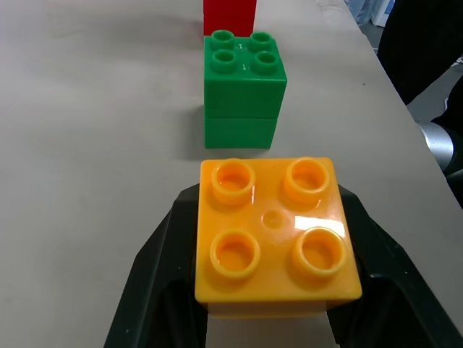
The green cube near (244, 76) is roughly 3.1cm across.
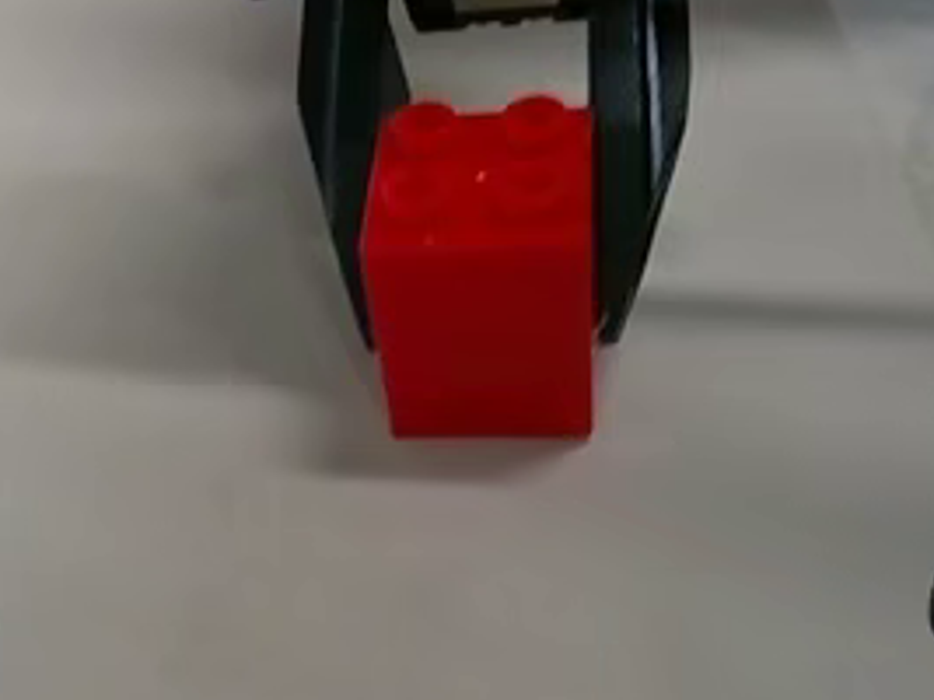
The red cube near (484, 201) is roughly 3.1cm across.
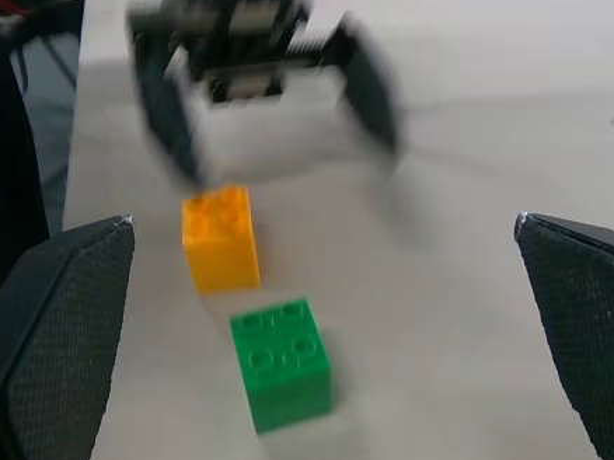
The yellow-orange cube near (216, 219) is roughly 2.9cm across.
